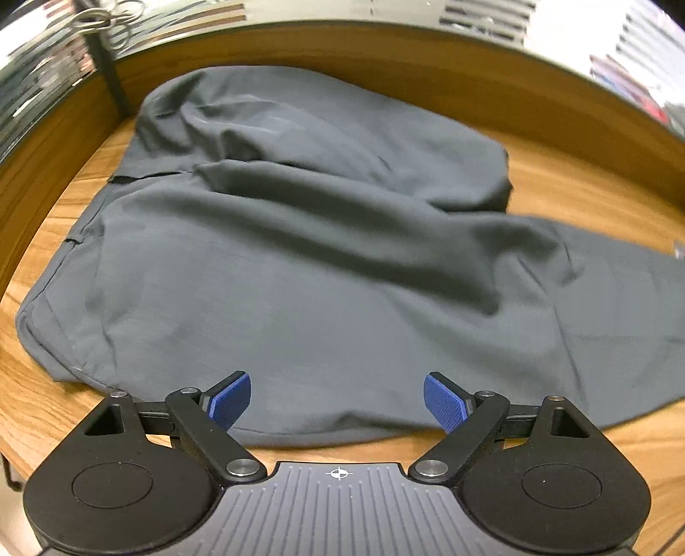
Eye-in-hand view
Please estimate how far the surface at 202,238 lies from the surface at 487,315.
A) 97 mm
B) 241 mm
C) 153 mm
B
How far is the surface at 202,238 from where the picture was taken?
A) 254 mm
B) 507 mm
A
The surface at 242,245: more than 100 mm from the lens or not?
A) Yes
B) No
A
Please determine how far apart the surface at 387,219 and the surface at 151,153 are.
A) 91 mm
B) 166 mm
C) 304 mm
C
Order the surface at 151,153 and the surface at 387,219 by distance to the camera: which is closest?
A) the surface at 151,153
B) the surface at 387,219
B
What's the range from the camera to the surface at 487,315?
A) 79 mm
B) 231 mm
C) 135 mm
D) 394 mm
B
